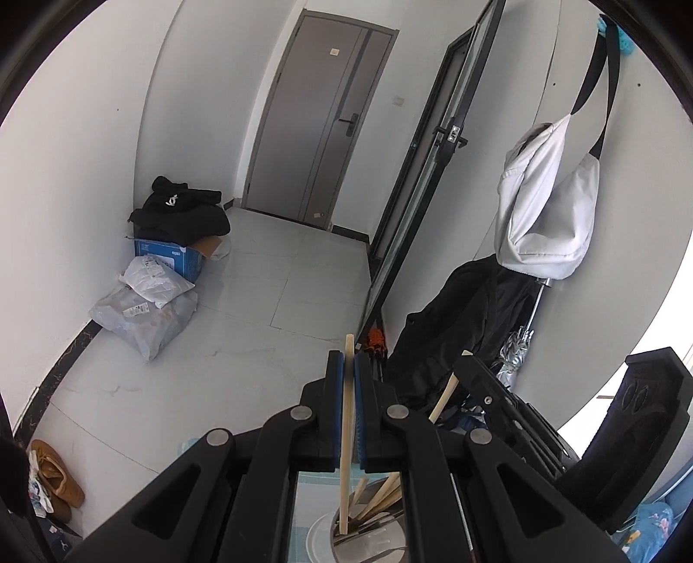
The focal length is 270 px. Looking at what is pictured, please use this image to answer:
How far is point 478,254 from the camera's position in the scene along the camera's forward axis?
69.3 centimetres

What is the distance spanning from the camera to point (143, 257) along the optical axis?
3.012ft

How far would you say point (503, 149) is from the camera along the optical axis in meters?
0.619

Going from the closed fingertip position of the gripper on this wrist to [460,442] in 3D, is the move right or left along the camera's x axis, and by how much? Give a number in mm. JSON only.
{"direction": "right", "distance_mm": 34}

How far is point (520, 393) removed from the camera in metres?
0.417

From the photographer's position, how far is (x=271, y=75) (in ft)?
5.321

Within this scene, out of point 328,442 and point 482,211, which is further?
point 482,211

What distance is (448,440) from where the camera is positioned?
6.8 cm

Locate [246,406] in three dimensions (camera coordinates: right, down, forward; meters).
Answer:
(-0.346, 0.383, 0.830)

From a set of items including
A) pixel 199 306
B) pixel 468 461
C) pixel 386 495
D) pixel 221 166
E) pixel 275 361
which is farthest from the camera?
pixel 221 166

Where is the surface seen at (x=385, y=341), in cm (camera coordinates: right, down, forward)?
(18.9, 21.8, 124.6)

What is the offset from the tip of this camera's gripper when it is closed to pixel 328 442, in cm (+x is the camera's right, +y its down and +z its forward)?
(-0.5, 0.7, -6.3)

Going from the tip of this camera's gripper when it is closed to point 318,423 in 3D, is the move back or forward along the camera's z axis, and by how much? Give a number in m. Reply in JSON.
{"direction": "back", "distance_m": 0.056}

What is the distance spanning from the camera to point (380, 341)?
47.99 inches

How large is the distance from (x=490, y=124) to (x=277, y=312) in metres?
1.240

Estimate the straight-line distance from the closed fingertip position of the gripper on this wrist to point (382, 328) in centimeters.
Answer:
123.8

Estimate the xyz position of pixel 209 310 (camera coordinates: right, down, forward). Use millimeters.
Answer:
(-637, 68, 1140)

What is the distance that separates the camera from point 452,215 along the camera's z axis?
0.889 metres

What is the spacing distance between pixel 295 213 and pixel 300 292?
3.890 feet

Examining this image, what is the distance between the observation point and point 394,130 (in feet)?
6.365

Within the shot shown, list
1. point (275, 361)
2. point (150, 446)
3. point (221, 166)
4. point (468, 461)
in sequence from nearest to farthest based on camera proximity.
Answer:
point (468, 461), point (150, 446), point (275, 361), point (221, 166)

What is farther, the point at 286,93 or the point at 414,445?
the point at 286,93

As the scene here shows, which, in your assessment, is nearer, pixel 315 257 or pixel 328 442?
pixel 328 442

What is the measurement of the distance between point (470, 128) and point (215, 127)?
150.8 cm

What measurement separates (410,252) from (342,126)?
57.68 inches

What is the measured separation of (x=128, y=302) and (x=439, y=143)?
1296 millimetres

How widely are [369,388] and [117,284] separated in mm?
1264
